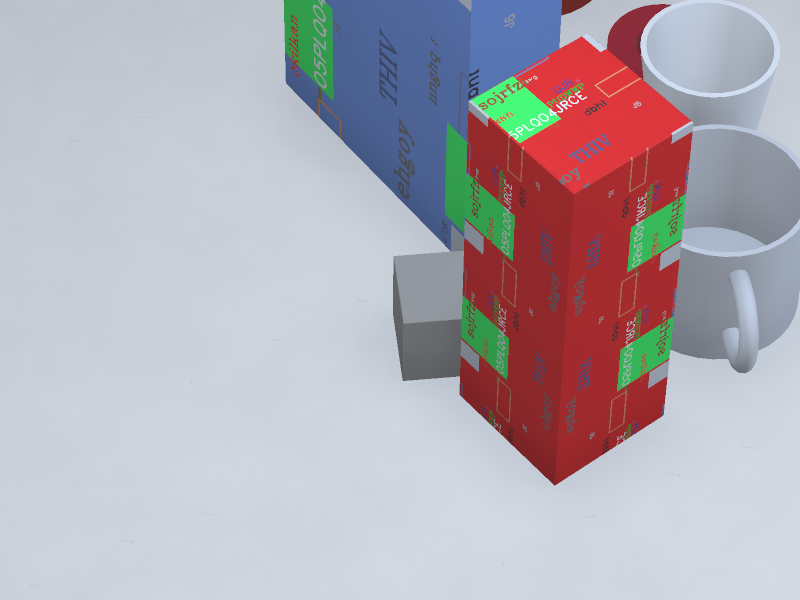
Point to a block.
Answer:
(428, 313)

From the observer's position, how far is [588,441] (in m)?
1.70

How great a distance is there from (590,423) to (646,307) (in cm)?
7.1

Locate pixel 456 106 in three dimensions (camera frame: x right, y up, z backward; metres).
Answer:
(0.028, 0.096, -1.724)

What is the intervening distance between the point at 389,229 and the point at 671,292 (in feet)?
0.69

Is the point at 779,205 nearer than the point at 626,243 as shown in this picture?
No

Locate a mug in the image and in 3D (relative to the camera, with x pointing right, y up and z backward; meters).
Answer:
[737, 217], at (0.176, 0.043, -1.806)

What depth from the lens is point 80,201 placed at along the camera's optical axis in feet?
6.00

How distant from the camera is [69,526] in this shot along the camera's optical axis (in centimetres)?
168.9

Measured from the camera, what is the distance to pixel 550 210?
5.158 ft

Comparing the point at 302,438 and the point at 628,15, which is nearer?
the point at 302,438

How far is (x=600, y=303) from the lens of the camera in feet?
5.33

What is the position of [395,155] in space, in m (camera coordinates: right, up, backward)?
(-0.002, 0.075, -1.811)

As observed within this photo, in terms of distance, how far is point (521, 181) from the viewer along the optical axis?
158.1 cm

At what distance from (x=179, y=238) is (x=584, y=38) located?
0.30 metres

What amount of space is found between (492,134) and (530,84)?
0.101 feet

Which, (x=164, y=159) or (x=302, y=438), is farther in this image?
(x=164, y=159)

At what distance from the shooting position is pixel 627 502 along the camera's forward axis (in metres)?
1.70

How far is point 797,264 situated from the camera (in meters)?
1.74
